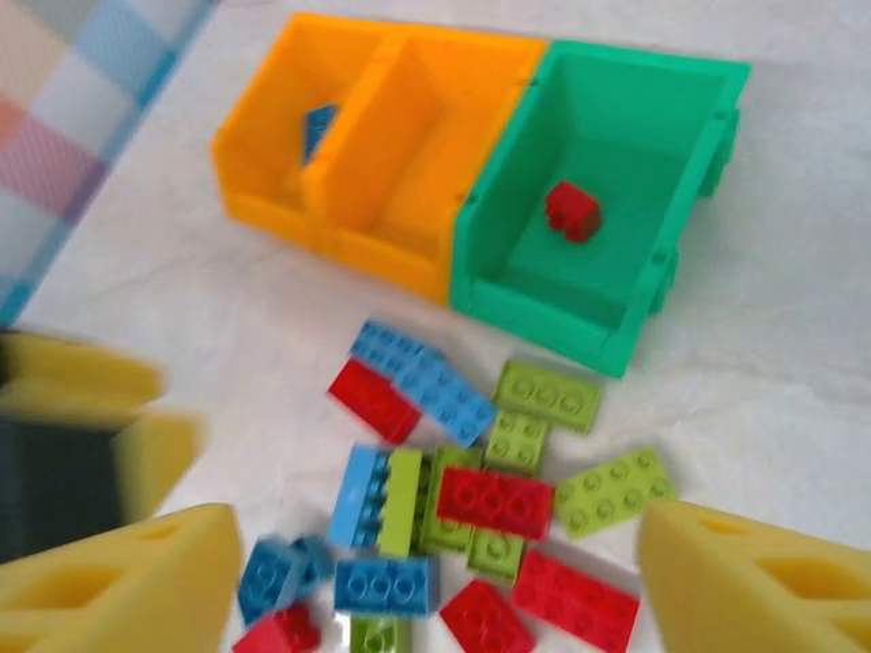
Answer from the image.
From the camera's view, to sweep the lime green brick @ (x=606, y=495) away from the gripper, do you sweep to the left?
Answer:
no
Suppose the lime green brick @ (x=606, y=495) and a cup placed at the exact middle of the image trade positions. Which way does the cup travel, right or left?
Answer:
right
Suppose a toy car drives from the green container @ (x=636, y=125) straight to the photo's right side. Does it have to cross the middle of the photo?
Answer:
no
